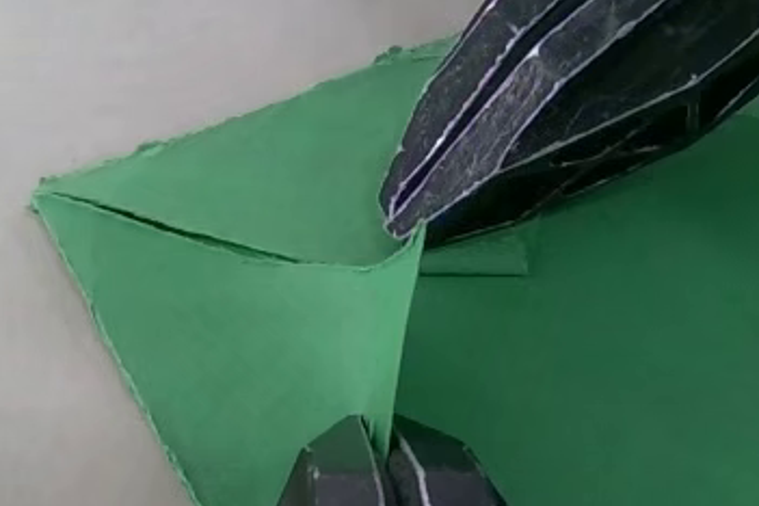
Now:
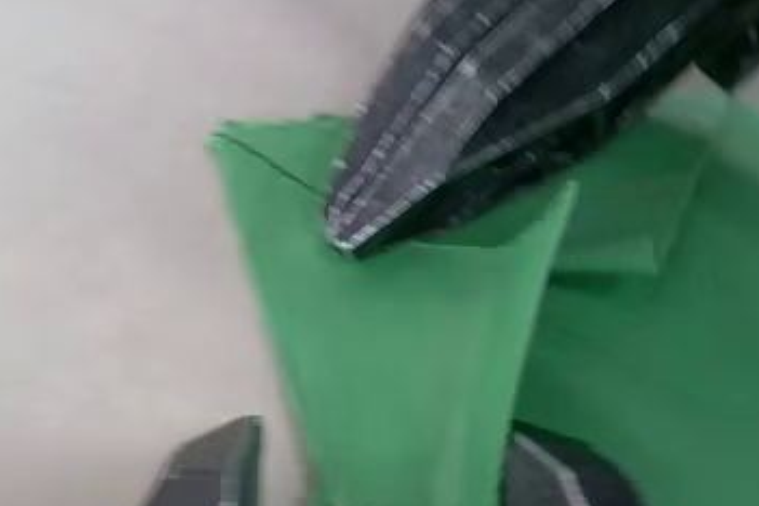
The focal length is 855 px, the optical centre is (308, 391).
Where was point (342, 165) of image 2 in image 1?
moved
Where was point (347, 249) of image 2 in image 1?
moved
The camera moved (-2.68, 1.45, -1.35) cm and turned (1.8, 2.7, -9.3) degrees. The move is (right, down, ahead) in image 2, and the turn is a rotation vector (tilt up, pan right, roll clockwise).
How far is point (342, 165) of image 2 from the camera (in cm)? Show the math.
Match in image 1: it moved, so can't triangulate
Depth ≈ 12.2 cm
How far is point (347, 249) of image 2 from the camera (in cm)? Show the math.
Match in image 1: it moved, so can't triangulate
Depth ≈ 12.0 cm
